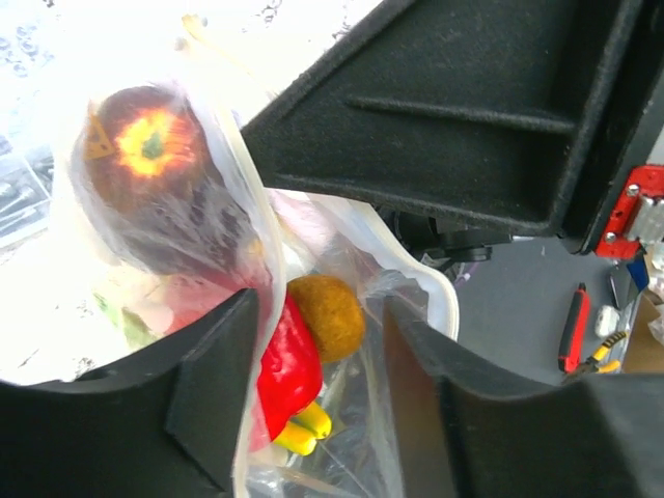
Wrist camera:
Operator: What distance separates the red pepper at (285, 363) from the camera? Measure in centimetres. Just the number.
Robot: 20
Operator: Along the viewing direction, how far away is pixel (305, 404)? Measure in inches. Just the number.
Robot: 8
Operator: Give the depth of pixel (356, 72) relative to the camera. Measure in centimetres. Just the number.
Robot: 9
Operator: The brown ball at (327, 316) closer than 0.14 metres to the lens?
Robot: nope
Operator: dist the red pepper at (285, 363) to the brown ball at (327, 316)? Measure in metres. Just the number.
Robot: 0.03
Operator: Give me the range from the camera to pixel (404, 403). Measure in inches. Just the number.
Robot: 4
